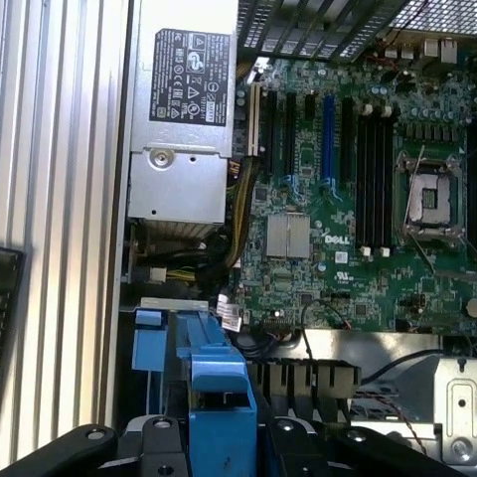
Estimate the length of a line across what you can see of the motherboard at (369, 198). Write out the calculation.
True span ≈ 28.7 cm
Opposite edges: (365, 330), (375, 60)
Span in the image = √((375 − 365)² + (330 − 60)²) = 270 px
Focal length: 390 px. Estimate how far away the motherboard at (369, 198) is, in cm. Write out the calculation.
Distance = focal length × true span / span in the image = 390 × 28.7 / 270 = 41.5 cm
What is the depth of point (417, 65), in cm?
41.0
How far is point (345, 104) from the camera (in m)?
0.41
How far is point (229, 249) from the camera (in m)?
0.33
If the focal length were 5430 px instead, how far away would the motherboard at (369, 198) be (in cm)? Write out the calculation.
Distance = focal length × true span / span in the image = 5430 × 28.7 / 270 = 577.2 cm
